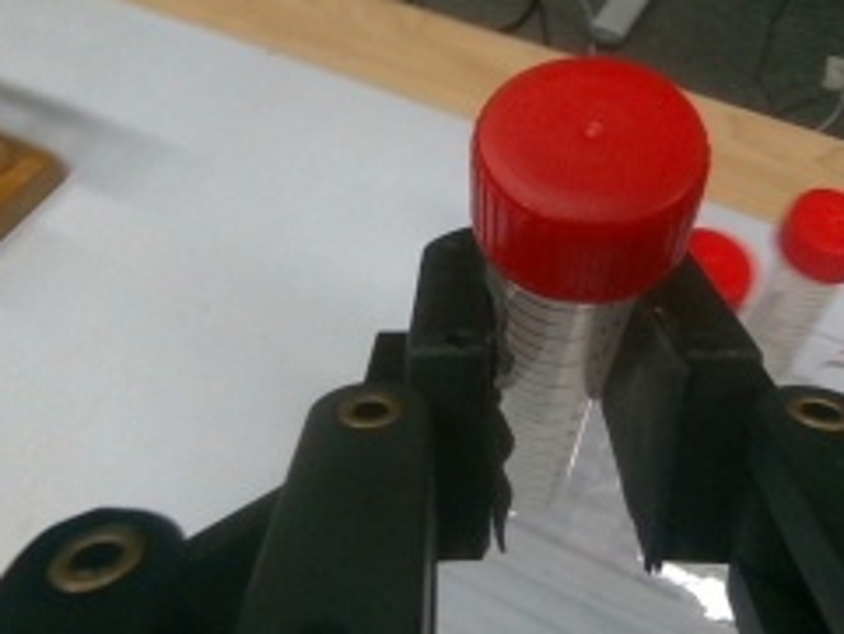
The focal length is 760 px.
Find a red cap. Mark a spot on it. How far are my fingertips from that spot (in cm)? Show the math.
Where the fingertips would meet: at (534, 295), depth ≈ 11.2 cm
Red cap: at (593, 138), depth ≈ 5.6 cm
Forward = object depth - fingertip depth = 5.6 - 11.2 = -5.6 cm
Right of the fingertips ≈ 0.0 cm
Down from the fingertips ≈ -1.5 cm
Straight-line distance = √(forward² + right² + down²) = √((-5.6)² + 0.0² + (-1.5)²) = 5.8 cm
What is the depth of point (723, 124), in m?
0.411
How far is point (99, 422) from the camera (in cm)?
27.3
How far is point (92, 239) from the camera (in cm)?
32.5
